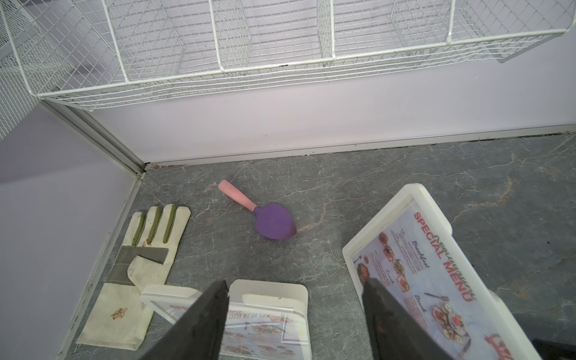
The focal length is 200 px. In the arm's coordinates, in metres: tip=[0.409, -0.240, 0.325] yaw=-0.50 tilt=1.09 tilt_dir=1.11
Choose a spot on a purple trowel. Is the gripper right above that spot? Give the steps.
Purple trowel: pixel (274, 225)
Going straight down, the gripper lands at: (301, 309)
Gap right in the picture: about -0.060 m
Gap up in the picture: about 0.158 m
Picture right, in the arm's axes = (cos(yaw), sin(yaw)) = (cos(-0.50), sin(-0.50)) = (0.878, -0.479)
Picture up, in the arm's axes = (-sin(yaw), cos(yaw)) = (0.479, 0.878)
Move = gap right * picture right + gap up * picture up = -0.060 * (0.878, -0.479) + 0.158 * (0.479, 0.878) = (0.023, 0.167) m
Goal = tip + move = (0.409, -0.240) + (0.023, 0.167) = (0.432, -0.073) m
Distance to move = sqrt(0.023^2 + 0.167^2) = 0.169 m
Lined up (within 0.02 m)? 0.169 >= 0.02, so no
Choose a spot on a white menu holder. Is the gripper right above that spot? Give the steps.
White menu holder: pixel (267, 320)
Going straight down, the gripper lands at: (301, 309)
Gap right in the picture: about -0.033 m
Gap up in the picture: about -0.007 m
Picture right, in the arm's axes = (cos(yaw), sin(yaw)) = (cos(-0.50), sin(-0.50)) = (0.878, -0.479)
Picture up, in the arm's axes = (-sin(yaw), cos(yaw)) = (0.479, 0.878)
Move = gap right * picture right + gap up * picture up = -0.033 * (0.878, -0.479) + (-0.007) * (0.479, 0.878) = (-0.032, 0.010) m
Goal = tip + move = (0.409, -0.240) + (-0.032, 0.010) = (0.377, -0.230) m
Distance to move = sqrt((-0.032)^2 + 0.010^2) = 0.034 m
Lined up (within 0.02 m)? 0.034 >= 0.02, so no
